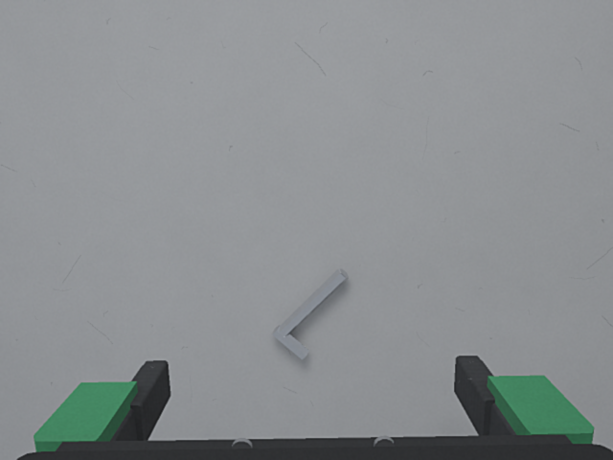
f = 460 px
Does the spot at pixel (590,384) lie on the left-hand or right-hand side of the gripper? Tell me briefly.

Going by the photo, right.

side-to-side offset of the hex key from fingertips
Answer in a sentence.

I'd say 2 millimeters left.

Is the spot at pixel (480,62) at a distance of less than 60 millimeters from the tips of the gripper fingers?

No.

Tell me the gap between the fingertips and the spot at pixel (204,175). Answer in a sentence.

I estimate 93 millimeters.

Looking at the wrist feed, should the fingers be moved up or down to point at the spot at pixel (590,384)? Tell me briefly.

Down.

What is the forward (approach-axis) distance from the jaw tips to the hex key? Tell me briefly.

Around 42 millimeters to go.

